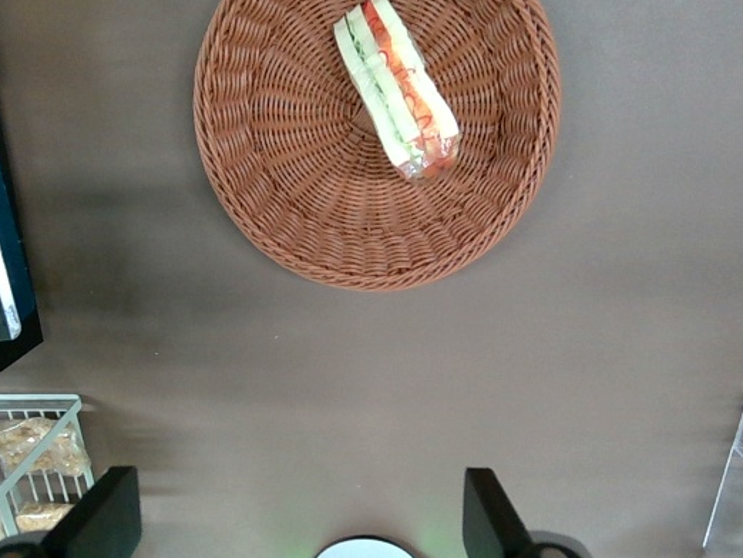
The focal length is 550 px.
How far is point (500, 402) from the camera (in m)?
0.596
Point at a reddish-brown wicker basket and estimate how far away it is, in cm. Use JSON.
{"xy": [301, 171], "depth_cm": 50.6}
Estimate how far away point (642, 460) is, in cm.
61.4
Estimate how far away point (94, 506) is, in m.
0.125
